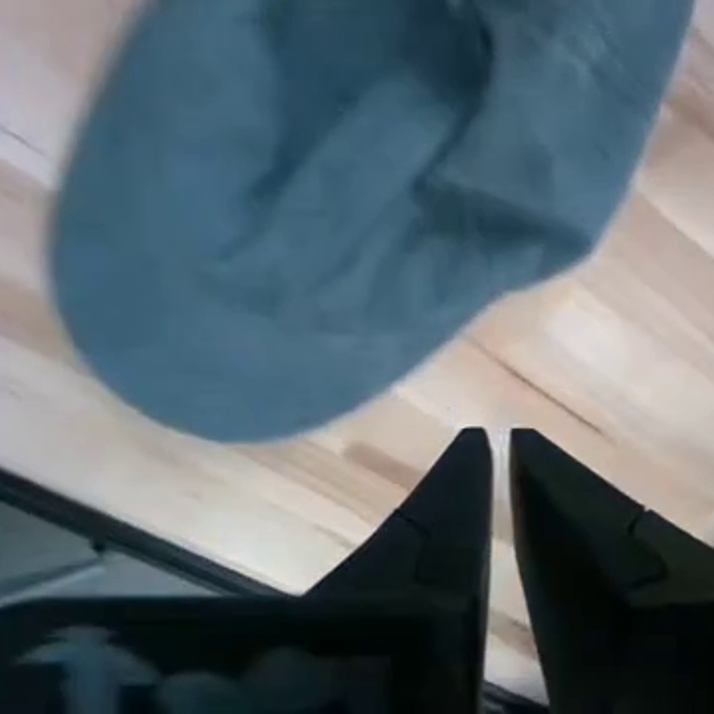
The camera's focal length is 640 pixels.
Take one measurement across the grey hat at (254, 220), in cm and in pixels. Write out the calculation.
Real span ≈ 21.7 cm
Edge pixels: (56, 220), (607, 220)
Span in pixels = 607 − 56 = 551 px
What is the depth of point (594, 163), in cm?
23.5
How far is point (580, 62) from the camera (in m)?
0.21
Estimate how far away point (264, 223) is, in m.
0.24
